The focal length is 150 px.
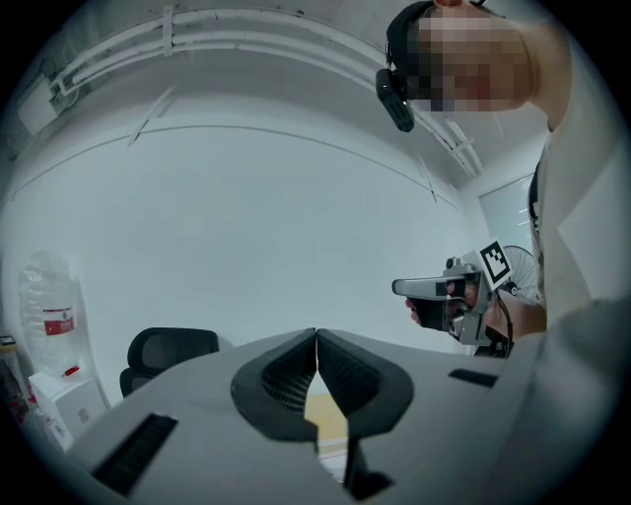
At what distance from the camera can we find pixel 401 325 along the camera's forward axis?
0.763m

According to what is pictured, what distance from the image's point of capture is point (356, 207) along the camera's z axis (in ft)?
2.625

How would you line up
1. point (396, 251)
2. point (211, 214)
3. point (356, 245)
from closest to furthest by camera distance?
1. point (211, 214)
2. point (356, 245)
3. point (396, 251)

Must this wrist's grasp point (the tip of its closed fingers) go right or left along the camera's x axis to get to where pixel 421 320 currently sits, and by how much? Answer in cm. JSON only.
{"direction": "right", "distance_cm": 16.8}

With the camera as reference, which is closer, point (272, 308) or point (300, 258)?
point (272, 308)

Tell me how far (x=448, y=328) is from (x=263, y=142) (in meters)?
1.012

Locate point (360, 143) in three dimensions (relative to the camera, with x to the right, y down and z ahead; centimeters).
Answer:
(33.7, -85.5, 97.3)

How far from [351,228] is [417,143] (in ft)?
6.284

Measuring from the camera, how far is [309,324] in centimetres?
58.5

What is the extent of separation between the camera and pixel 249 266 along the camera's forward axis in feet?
1.797

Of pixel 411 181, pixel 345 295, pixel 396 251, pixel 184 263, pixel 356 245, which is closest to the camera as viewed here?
pixel 184 263

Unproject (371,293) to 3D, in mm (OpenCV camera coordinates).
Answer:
(280, 203, 726)

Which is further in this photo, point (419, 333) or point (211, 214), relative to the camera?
point (419, 333)

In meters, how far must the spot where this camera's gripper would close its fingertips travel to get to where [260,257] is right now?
0.515

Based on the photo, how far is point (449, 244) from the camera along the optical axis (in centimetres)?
118.3

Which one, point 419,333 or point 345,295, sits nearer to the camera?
point 345,295

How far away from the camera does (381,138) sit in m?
1.126

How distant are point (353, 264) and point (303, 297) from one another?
0.963ft

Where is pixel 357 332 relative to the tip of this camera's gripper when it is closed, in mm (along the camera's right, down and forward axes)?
(188, 327, 545)

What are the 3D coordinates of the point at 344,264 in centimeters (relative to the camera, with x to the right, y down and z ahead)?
(13.3, 5.2, 70.0)

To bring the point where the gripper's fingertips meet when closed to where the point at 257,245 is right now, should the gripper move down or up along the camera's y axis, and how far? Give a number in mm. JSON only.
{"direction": "up", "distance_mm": 89}

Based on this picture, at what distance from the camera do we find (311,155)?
0.766 metres

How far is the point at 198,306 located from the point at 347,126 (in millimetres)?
1503

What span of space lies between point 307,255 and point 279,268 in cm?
13.1

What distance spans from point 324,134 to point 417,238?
0.985 m

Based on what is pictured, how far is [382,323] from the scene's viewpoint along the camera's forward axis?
0.717 m

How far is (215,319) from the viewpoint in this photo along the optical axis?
1.517 ft
